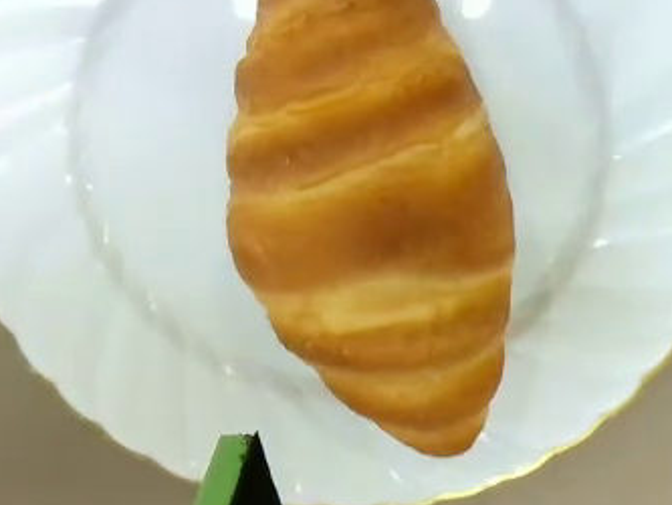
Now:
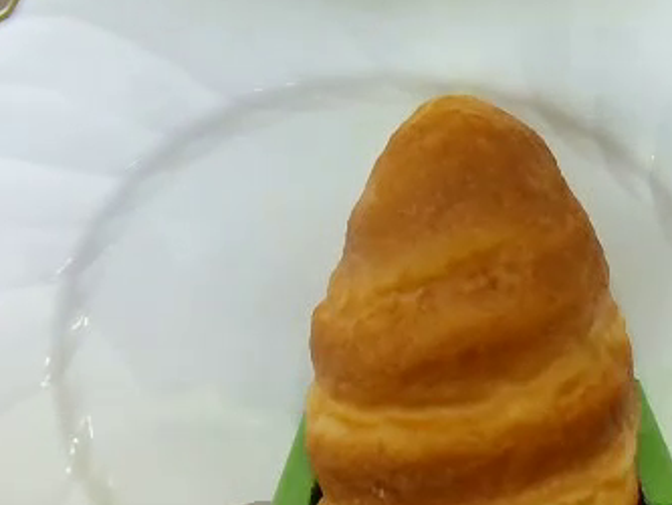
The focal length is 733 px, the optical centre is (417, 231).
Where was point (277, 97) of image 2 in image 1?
out of view
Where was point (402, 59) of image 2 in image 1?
out of view
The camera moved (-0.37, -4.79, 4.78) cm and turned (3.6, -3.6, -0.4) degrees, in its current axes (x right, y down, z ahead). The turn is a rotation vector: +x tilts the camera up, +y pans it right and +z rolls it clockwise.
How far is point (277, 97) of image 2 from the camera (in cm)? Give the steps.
In image 1: out of view, so can't triangulate
Estimated depth ≈ 12.1 cm
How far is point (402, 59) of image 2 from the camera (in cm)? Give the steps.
In image 1: out of view, so can't triangulate
Estimated depth ≈ 11.8 cm
